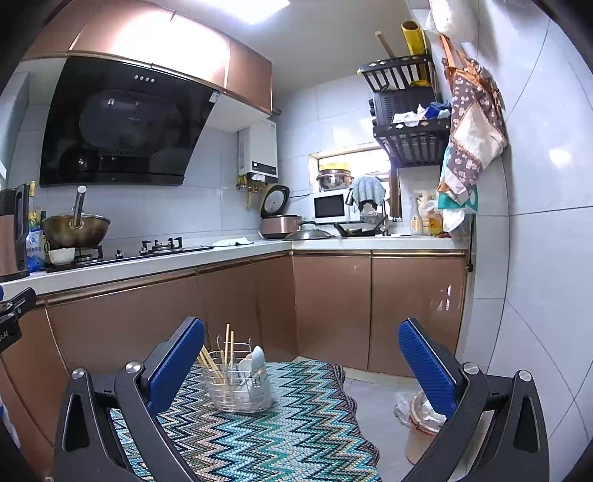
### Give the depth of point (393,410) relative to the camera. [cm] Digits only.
82.6

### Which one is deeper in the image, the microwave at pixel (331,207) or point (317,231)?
microwave at pixel (331,207)

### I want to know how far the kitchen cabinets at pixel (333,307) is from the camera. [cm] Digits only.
116.9

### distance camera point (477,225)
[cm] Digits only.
61.9

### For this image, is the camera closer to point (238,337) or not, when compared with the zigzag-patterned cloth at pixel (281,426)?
no

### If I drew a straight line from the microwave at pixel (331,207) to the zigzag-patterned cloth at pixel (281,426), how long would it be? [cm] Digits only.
149.8

